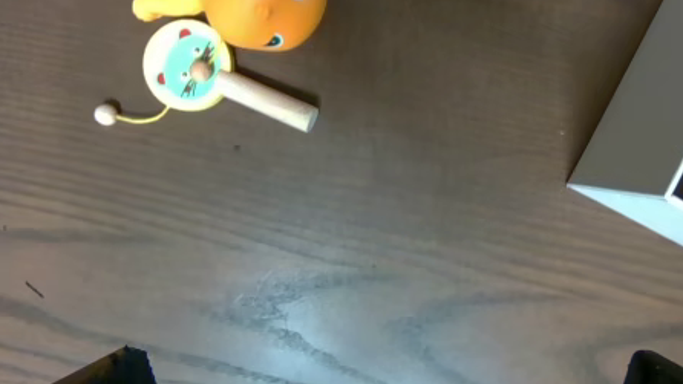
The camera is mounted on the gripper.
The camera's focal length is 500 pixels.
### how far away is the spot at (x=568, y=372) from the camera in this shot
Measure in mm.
The spot at (x=568, y=372) sits about 298 millimeters away.

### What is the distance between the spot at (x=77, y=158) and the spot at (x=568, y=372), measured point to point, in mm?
It comes to 325 millimeters.

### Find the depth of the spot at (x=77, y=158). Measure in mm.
302 millimeters, roughly.

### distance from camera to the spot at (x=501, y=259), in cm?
Depth: 29.5 centimeters.

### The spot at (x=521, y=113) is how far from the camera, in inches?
Depth: 11.4 inches.

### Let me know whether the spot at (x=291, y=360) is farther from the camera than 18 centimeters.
Yes

